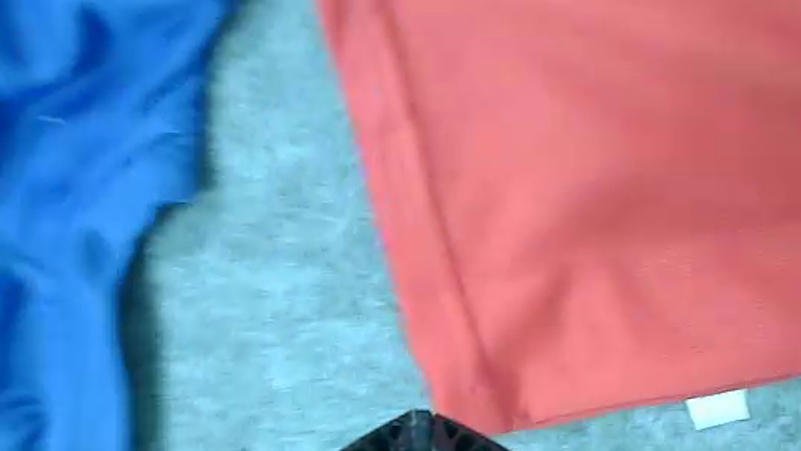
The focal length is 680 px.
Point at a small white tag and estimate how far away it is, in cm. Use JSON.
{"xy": [722, 408], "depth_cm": 19.2}
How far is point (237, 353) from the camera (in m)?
0.204
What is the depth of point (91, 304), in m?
0.191
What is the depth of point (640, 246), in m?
0.182
